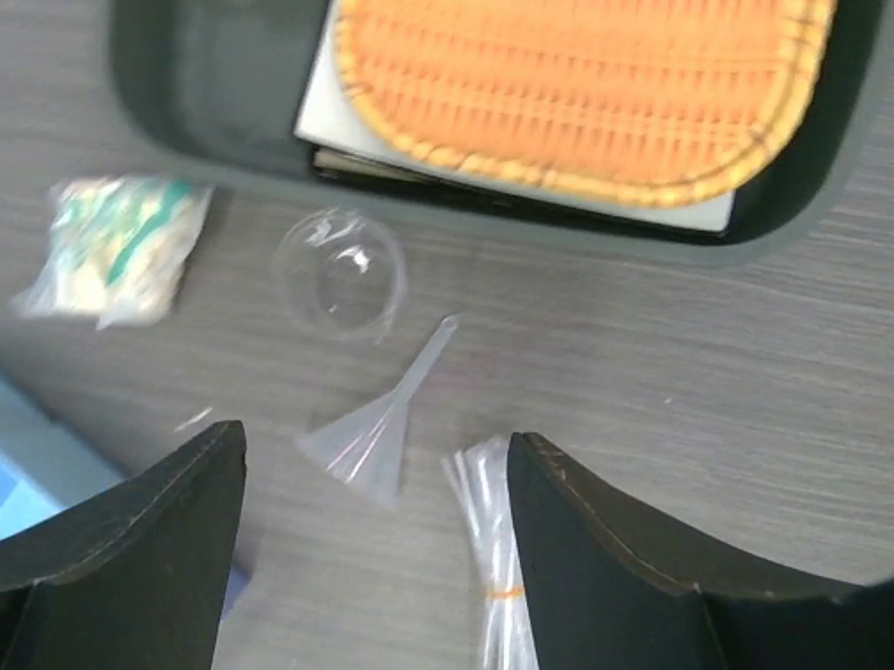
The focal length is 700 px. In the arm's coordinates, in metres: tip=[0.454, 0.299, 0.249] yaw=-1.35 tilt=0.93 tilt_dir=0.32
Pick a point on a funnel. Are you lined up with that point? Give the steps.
Funnel: pixel (357, 449)
Going straight down, the gripper lands at: (435, 417)
Error right in the picture ~ -0.043 m
Error up in the picture ~ -0.018 m
Picture right, in the arm's axes = (cos(yaw), sin(yaw)) = (cos(-1.35), sin(-1.35)) = (0.219, -0.976)
Picture up, in the arm's axes = (-sin(yaw), cos(yaw)) = (0.976, 0.219)
Move = error right * picture right + error up * picture up = -0.043 * (0.219, -0.976) + (-0.018) * (0.976, 0.219) = (-0.027, 0.038) m
Target = tip + move = (0.454, 0.299) + (-0.027, 0.038) = (0.427, 0.337) m
Length of the move = sqrt((-0.027)**2 + 0.038**2) = 0.047 m
Lined up (within 0.02 m)? 0.047 >= 0.02, so no
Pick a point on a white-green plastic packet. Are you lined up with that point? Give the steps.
White-green plastic packet: pixel (125, 233)
Going straight down, the gripper lands at: (435, 417)
Error right in the picture ~ -0.163 m
Error up in the picture ~ 0.097 m
Picture right, in the arm's axes = (cos(yaw), sin(yaw)) = (cos(-1.35), sin(-1.35)) = (0.219, -0.976)
Picture up, in the arm's axes = (-sin(yaw), cos(yaw)) = (0.976, 0.219)
Move = error right * picture right + error up * picture up = -0.163 * (0.219, -0.976) + 0.097 * (0.976, 0.219) = (0.059, 0.180) m
Target = tip + move = (0.454, 0.299) + (0.059, 0.180) = (0.513, 0.479) m
Length of the move = sqrt(0.059**2 + 0.180**2) = 0.189 m
Lined up (within 0.02 m)? 0.189 >= 0.02, so no
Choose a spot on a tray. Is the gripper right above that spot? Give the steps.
Tray: pixel (211, 64)
Going straight down, the gripper lands at: (435, 417)
Error right in the picture ~ -0.123 m
Error up in the picture ~ 0.195 m
Picture right, in the arm's axes = (cos(yaw), sin(yaw)) = (cos(-1.35), sin(-1.35)) = (0.219, -0.976)
Picture up, in the arm's axes = (-sin(yaw), cos(yaw)) = (0.976, 0.219)
Move = error right * picture right + error up * picture up = -0.123 * (0.219, -0.976) + 0.195 * (0.976, 0.219) = (0.163, 0.163) m
Target = tip + move = (0.454, 0.299) + (0.163, 0.163) = (0.617, 0.462) m
Length of the move = sqrt(0.163**2 + 0.163**2) = 0.231 m
Lined up (within 0.02 m)? 0.231 >= 0.02, so no
